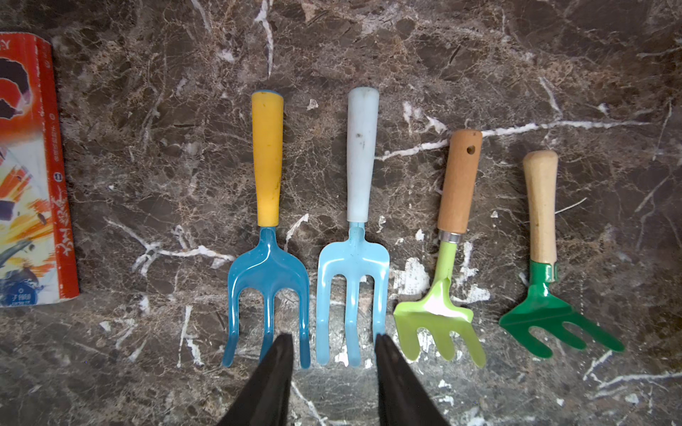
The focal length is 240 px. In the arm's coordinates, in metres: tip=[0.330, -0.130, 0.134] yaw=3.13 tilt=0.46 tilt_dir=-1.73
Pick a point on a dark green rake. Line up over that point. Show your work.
Dark green rake: pixel (542, 310)
Going straight down, the gripper lands at: (323, 273)
Error right in the image ≈ 0.198 m
Error up in the image ≈ -0.035 m
Image right, in the arm's axes = (cos(yaw), sin(yaw)) = (cos(3.13), sin(3.13)) = (-1.000, 0.012)
Image up, in the arm's axes = (-sin(yaw), cos(yaw)) = (-0.012, -1.000)
Move = error right × image right + error up × image up = 0.198 × (-1.000, 0.012) + (-0.035) × (-0.012, -1.000) = (-0.198, 0.037) m
Target = tip + move = (0.330, -0.130) + (-0.198, 0.037) = (0.132, -0.093) m
Length of the move = √((-0.198)² + 0.037²) = 0.201 m
Lined up before moving (within 0.02 m)? 0.201 ≥ 0.02, so no
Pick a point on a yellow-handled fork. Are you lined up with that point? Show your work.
Yellow-handled fork: pixel (267, 257)
Going straight down, the gripper lands at: (323, 273)
Error right in the image ≈ -0.048 m
Error up in the image ≈ 0.013 m
Image right, in the arm's axes = (cos(yaw), sin(yaw)) = (cos(3.13), sin(3.13)) = (-1.000, 0.012)
Image up, in the arm's axes = (-sin(yaw), cos(yaw)) = (-0.012, -1.000)
Move = error right × image right + error up × image up = -0.048 × (-1.000, 0.012) + 0.013 × (-0.012, -1.000) = (0.048, -0.014) m
Target = tip + move = (0.330, -0.130) + (0.048, -0.014) = (0.378, -0.144) m
Length of the move = √(0.048² + (-0.014)²) = 0.050 m
Lined up (within 0.02 m)? 0.050 ≥ 0.02, so no
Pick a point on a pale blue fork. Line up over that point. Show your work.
Pale blue fork: pixel (353, 257)
Going straight down, the gripper lands at: (323, 273)
Error right in the image ≈ 0.026 m
Error up in the image ≈ 0.012 m
Image right, in the arm's axes = (cos(yaw), sin(yaw)) = (cos(3.13), sin(3.13)) = (-1.000, 0.012)
Image up, in the arm's axes = (-sin(yaw), cos(yaw)) = (-0.012, -1.000)
Move = error right × image right + error up × image up = 0.026 × (-1.000, 0.012) + 0.012 × (-0.012, -1.000) = (-0.026, -0.012) m
Target = tip + move = (0.330, -0.130) + (-0.026, -0.012) = (0.304, -0.142) m
Length of the move = √((-0.026)² + (-0.012)²) = 0.029 m
Lined up before moving (within 0.02 m)? 0.029 ≥ 0.02, so no
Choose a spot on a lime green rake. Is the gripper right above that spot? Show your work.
Lime green rake: pixel (443, 313)
Going straight down, the gripper lands at: (323, 273)
Error right in the image ≈ 0.109 m
Error up in the image ≈ -0.038 m
Image right, in the arm's axes = (cos(yaw), sin(yaw)) = (cos(3.13), sin(3.13)) = (-1.000, 0.012)
Image up, in the arm's axes = (-sin(yaw), cos(yaw)) = (-0.012, -1.000)
Move = error right × image right + error up × image up = 0.109 × (-1.000, 0.012) + (-0.038) × (-0.012, -1.000) = (-0.109, 0.039) m
Target = tip + move = (0.330, -0.130) + (-0.109, 0.039) = (0.221, -0.091) m
Length of the move = √((-0.109)² + 0.039²) = 0.116 m
Lined up (within 0.02 m)? 0.116 ≥ 0.02, so no
